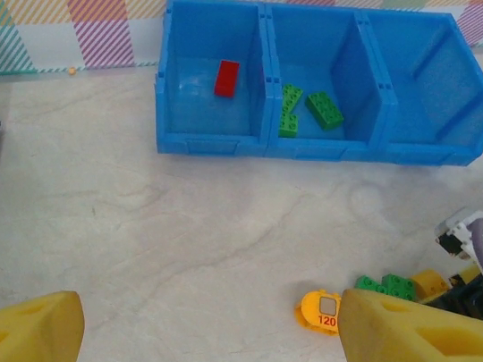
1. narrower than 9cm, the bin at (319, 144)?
Nope.
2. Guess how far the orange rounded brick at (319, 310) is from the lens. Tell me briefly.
Depth: 39.6cm.
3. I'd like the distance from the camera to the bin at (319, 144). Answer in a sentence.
It's roughly 48.8cm from the lens.
